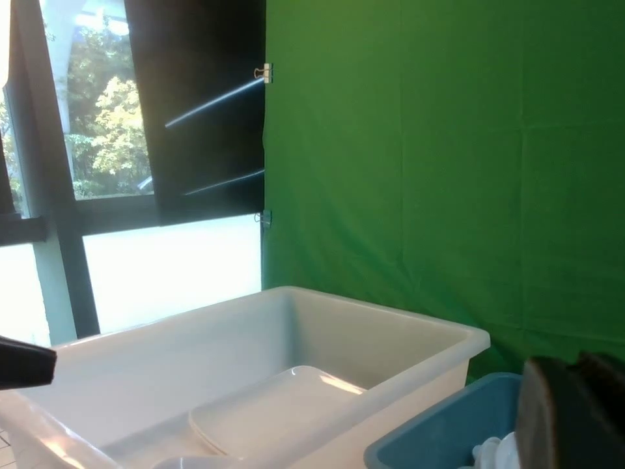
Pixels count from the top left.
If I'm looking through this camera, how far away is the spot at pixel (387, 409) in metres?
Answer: ~0.621 m
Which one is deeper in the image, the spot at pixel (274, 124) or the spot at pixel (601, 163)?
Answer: The spot at pixel (274, 124)
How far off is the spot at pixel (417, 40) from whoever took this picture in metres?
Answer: ~0.782 m
